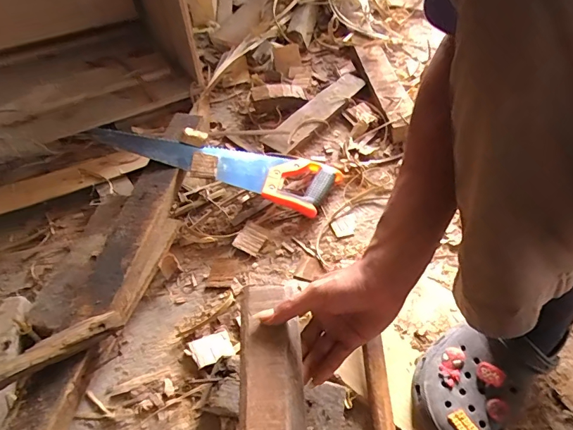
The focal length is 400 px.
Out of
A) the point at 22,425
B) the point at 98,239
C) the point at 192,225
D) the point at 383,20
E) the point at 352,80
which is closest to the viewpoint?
the point at 22,425

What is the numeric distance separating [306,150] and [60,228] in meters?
0.483

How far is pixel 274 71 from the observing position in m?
1.001

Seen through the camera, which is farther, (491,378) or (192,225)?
(192,225)

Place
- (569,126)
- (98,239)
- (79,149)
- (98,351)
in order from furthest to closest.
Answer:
(79,149) > (98,239) > (98,351) > (569,126)

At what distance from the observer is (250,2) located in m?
1.243

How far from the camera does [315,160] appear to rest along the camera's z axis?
0.806 meters

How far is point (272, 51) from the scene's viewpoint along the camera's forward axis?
1023mm

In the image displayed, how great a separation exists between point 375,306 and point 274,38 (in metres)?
0.896

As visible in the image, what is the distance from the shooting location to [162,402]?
0.507 metres

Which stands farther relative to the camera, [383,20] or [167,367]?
[383,20]

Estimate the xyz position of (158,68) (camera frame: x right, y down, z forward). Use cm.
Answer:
(-30.4, -34.8, 96.1)

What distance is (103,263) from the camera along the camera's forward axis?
562mm

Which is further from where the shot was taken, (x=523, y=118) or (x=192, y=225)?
(x=192, y=225)

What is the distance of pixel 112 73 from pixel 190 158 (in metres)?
0.430

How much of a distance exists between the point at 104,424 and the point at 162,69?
0.770m

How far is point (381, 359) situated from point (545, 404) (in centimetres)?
21.0

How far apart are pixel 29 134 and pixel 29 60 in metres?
0.300

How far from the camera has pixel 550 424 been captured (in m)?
0.479

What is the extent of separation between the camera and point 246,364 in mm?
379

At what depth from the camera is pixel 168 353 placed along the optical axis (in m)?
0.556

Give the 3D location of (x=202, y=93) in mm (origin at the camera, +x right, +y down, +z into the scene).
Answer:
(-195, -281, 935)

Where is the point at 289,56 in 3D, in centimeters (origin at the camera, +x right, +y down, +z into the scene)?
(0.8, -40.5, 103.4)
